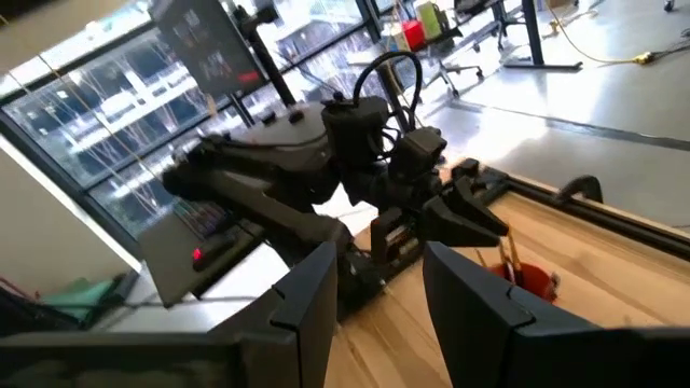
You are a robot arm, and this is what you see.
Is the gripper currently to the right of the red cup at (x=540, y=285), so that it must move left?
No.
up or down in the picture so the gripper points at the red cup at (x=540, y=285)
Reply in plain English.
To point straight at the red cup at (x=540, y=285), the robot's hand shifts in its camera picture down.
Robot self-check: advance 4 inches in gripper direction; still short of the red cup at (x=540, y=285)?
Yes.
